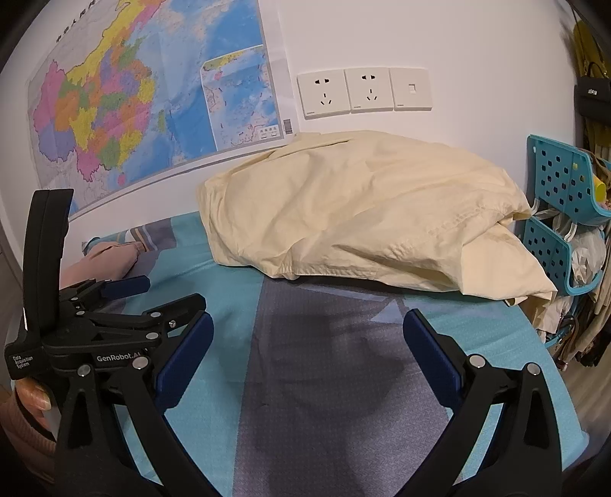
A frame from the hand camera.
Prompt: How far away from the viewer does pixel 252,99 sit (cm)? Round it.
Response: 31

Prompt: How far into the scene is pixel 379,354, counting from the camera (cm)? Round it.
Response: 16

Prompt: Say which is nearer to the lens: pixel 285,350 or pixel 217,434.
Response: pixel 217,434

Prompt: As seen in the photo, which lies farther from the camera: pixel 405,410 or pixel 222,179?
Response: pixel 222,179

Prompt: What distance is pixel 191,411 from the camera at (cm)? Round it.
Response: 13

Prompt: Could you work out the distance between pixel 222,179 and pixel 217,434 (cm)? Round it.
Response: 27

